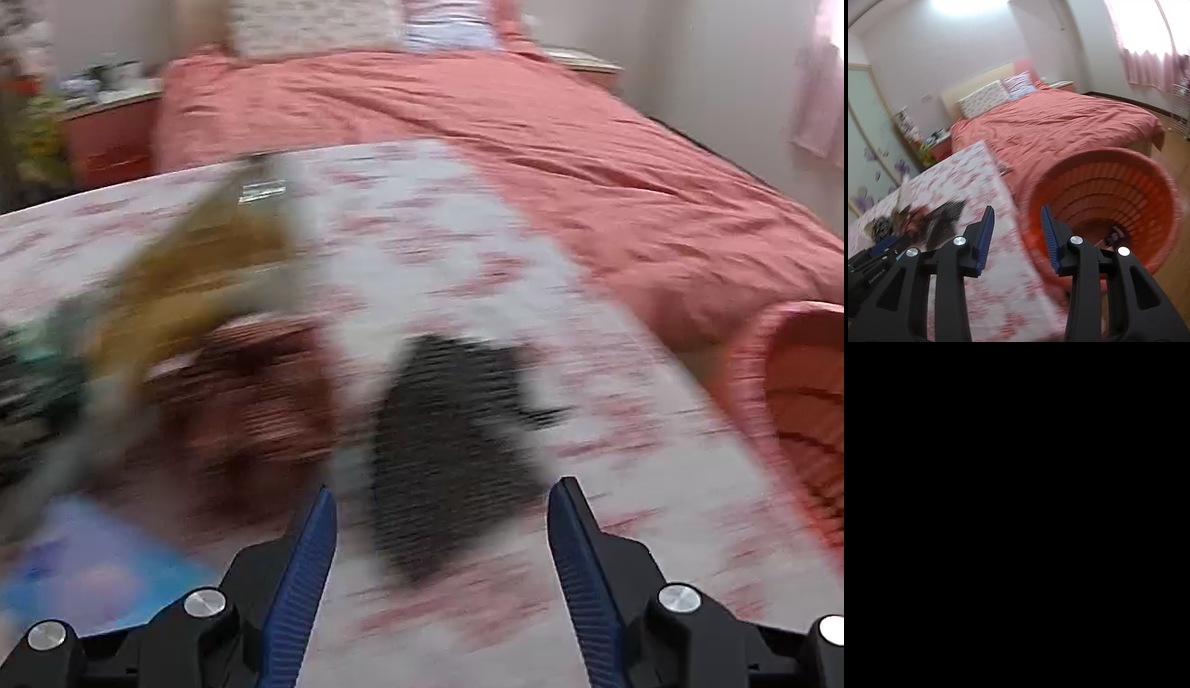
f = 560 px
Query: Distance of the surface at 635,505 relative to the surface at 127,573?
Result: 0.19m.
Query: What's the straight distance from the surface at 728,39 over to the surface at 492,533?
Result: 3.17m.
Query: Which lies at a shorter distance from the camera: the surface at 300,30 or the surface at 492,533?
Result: The surface at 492,533.
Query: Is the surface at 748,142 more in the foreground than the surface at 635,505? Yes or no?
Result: No.
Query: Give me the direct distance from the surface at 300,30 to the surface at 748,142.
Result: 2.27m.
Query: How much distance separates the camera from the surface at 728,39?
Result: 2.34m.
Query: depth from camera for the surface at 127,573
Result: 0.15m.
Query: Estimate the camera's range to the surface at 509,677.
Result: 0.16m.
